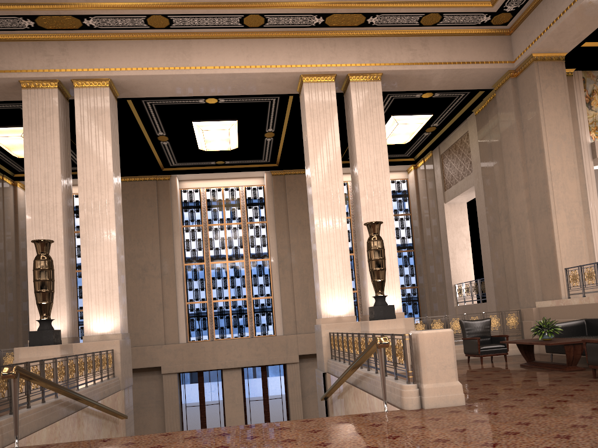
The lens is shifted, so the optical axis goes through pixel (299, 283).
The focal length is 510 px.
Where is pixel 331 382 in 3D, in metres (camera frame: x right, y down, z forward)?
(0.62, 1.88, 9.67)

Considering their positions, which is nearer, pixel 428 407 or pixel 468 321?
pixel 428 407

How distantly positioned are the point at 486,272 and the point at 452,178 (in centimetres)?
349

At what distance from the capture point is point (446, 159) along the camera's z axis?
52.5 ft

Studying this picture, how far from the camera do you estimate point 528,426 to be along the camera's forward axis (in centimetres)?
423

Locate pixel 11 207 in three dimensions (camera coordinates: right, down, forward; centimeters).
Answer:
(-923, -243, 1654)

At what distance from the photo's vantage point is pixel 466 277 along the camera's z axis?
634 inches

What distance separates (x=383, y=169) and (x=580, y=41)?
4.72 metres

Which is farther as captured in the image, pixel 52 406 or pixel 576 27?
pixel 576 27

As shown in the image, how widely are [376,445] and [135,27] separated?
32.6 feet

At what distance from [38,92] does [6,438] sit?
315 inches

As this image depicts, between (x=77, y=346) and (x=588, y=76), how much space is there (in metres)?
12.7

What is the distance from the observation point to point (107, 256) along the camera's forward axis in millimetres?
10346

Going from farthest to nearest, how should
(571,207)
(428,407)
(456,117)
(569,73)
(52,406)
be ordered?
(456,117) → (569,73) → (571,207) → (52,406) → (428,407)

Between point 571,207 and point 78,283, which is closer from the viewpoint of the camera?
point 571,207

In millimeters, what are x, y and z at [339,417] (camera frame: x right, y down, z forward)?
(407, 1375, 5237)

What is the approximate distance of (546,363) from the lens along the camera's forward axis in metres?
8.14

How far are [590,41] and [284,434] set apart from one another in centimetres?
1104

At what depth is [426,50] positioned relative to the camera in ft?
37.1

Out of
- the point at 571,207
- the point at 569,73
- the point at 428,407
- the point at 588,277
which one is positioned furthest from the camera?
the point at 569,73

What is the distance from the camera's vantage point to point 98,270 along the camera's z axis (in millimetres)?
10297

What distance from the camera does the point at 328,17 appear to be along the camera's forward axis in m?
10.6

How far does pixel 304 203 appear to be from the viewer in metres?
17.8
